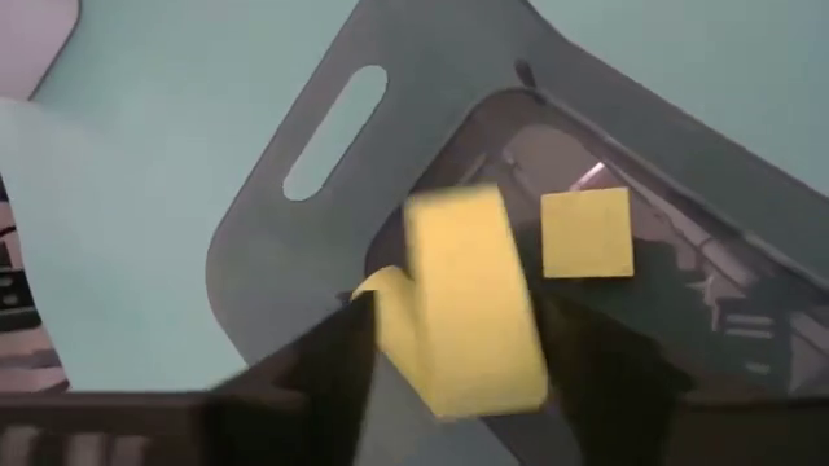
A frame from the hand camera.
Give me the range from the camera to the blurred yellow block at (473, 304). Round it.

10 cm

